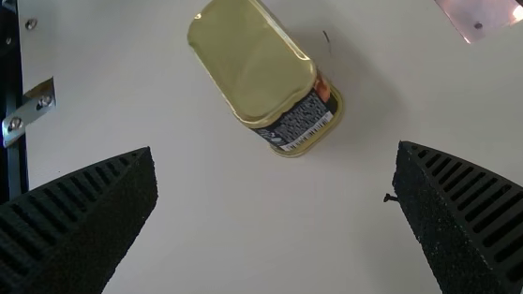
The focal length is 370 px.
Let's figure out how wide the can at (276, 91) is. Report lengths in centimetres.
About 4.9 centimetres
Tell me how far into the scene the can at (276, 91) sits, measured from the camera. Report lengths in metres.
About 0.195 metres
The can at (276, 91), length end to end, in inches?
About 4.2 inches
